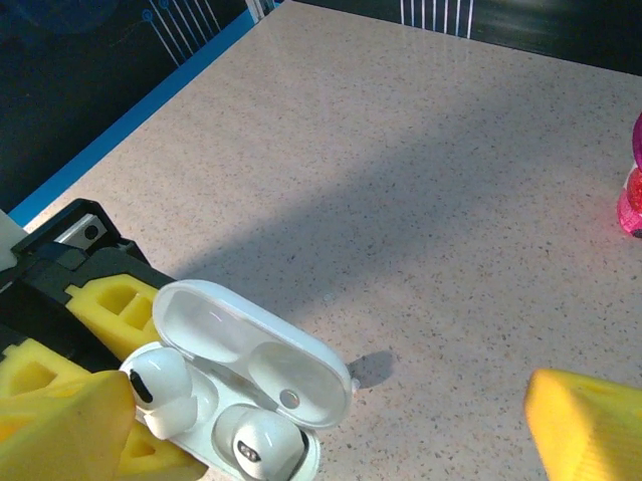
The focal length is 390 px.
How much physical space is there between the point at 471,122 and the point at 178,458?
1.558ft

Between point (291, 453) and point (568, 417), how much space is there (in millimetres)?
61

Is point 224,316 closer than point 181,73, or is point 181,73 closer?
point 224,316

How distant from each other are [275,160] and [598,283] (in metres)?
0.382

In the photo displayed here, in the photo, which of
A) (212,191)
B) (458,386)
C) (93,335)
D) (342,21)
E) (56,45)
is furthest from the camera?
(342,21)

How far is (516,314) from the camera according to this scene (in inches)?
13.61

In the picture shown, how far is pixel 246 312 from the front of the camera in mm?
102

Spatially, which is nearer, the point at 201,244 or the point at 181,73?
the point at 201,244

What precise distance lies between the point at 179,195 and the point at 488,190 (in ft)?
1.274

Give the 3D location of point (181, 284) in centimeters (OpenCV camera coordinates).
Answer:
(-3.8, 1.2, 10.7)

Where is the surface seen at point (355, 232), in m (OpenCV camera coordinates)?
(0.037, -0.009, 0.433)

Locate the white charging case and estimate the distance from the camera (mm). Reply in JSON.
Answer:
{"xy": [246, 417], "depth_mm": 95}

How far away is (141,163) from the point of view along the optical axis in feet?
1.937

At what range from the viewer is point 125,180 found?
58.0 cm

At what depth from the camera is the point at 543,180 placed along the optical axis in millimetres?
409

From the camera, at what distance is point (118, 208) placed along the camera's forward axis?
0.550m

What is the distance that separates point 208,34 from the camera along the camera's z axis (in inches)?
29.20

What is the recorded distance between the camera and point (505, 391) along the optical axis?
0.317 m
